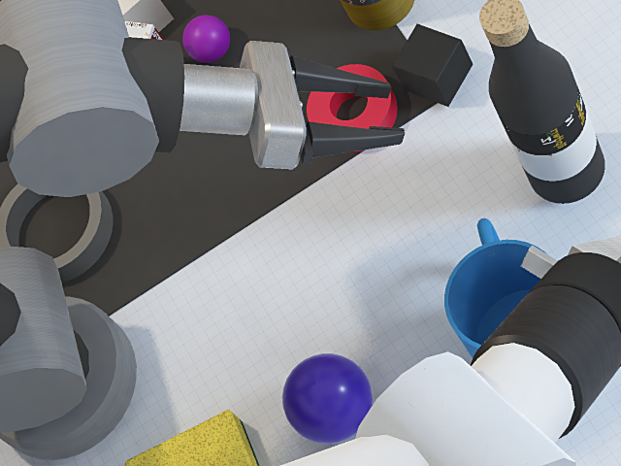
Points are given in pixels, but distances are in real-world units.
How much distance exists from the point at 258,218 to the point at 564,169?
26.4 centimetres

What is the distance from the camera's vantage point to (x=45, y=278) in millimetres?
1355

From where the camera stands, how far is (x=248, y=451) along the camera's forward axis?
4.442 ft

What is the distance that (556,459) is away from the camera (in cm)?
84.3

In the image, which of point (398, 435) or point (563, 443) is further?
point (563, 443)

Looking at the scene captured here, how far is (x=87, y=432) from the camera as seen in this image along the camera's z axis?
1.392 meters

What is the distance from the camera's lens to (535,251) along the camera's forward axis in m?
1.014

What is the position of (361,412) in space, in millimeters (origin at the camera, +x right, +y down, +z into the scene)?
(37, 130, 1316)

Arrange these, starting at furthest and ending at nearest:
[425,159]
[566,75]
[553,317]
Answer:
[425,159], [566,75], [553,317]

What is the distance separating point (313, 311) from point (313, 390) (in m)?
0.115

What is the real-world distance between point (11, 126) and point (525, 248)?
37.7 cm

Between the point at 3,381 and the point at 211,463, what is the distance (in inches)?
6.61

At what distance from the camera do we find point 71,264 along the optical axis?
1470mm

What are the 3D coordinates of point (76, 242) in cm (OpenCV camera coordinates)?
(-19.5, 0.8, 150.2)

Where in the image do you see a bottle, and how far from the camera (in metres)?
[540, 107], 1.253 metres

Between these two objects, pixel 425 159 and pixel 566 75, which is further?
pixel 425 159

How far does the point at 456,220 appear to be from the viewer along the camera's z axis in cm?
140.2

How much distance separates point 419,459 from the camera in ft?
2.785
